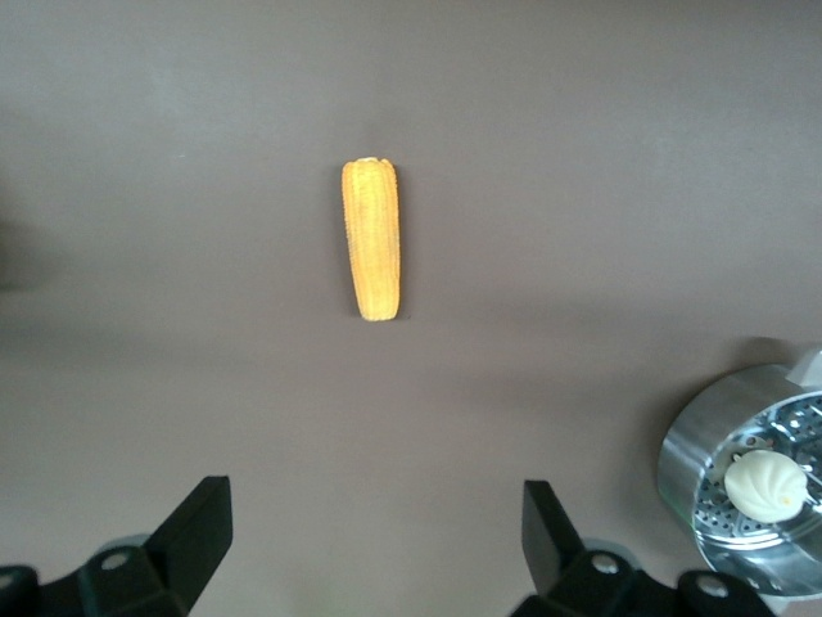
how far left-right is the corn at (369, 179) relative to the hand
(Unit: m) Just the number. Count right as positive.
-0.027
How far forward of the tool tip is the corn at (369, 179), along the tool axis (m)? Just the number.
0.299
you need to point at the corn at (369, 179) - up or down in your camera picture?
up
